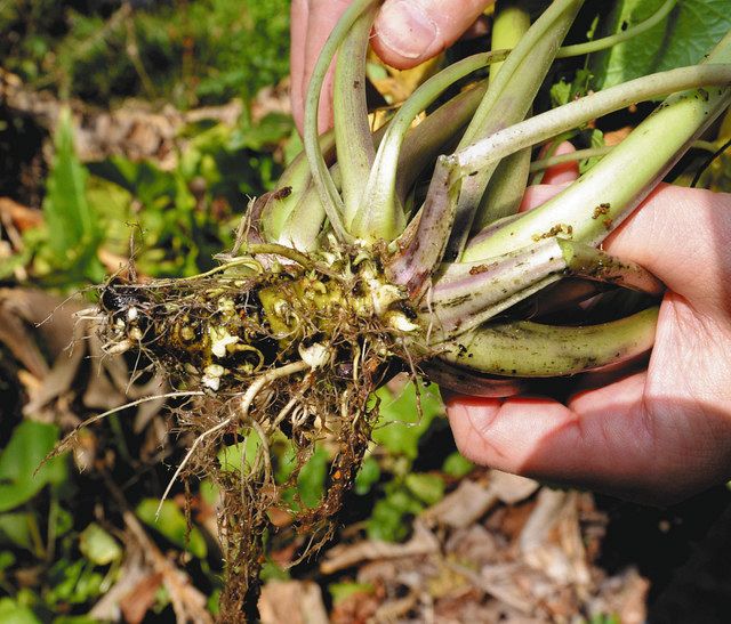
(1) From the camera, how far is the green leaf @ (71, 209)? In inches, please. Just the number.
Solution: 24
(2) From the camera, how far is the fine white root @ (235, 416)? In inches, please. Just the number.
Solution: 14
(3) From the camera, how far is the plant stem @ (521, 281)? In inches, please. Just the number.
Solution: 13
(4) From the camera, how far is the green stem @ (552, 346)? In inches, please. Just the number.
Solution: 14
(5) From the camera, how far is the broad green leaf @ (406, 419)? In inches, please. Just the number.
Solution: 21
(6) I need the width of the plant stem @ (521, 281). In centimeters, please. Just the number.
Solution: 2
